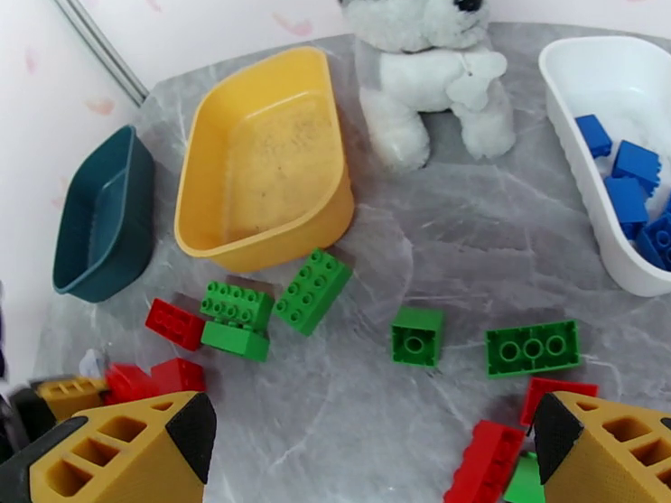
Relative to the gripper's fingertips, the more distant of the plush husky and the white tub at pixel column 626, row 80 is the white tub.
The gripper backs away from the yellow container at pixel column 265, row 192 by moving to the right.
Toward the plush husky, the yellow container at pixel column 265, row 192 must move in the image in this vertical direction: up.
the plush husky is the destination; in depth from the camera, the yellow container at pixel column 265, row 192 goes closer
